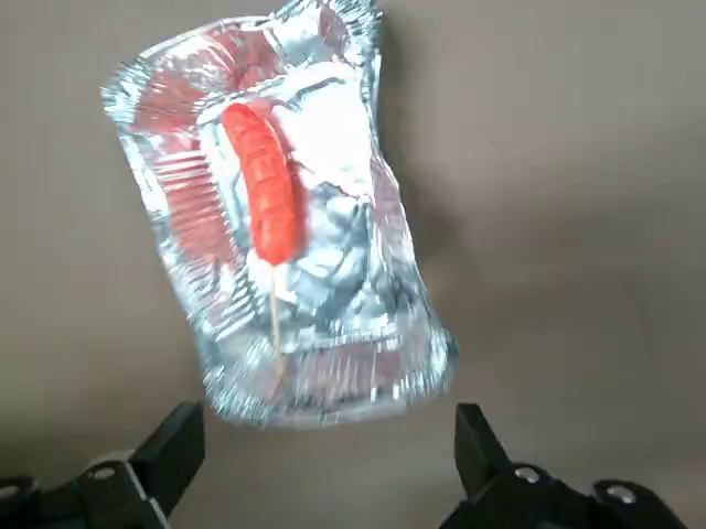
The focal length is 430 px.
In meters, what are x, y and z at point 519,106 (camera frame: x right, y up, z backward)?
(0.094, 0.094, -0.243)

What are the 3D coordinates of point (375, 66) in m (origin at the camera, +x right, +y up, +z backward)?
(0.010, 0.102, -0.212)

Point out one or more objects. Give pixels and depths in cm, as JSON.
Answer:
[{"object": "aluminum foil pan", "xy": [332, 332], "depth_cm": 28.5}, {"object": "sausages", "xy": [266, 196], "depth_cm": 26.1}]

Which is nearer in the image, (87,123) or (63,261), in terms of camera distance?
(87,123)

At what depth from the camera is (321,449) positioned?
12.87 inches

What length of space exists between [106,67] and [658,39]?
0.325 m

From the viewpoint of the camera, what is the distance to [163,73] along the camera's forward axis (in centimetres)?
22.6

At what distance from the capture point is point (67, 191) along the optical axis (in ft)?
0.991

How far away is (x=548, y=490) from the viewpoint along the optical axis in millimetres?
90

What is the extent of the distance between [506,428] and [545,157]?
0.184 meters

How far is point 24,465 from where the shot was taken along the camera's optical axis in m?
0.381

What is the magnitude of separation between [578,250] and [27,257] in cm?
39.0

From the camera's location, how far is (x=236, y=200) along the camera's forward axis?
27.6cm

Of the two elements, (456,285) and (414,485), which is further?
(414,485)

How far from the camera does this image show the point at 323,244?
10.64 inches

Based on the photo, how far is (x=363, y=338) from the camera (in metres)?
0.276

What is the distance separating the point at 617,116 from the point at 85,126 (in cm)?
33.3

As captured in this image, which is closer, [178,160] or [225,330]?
[178,160]
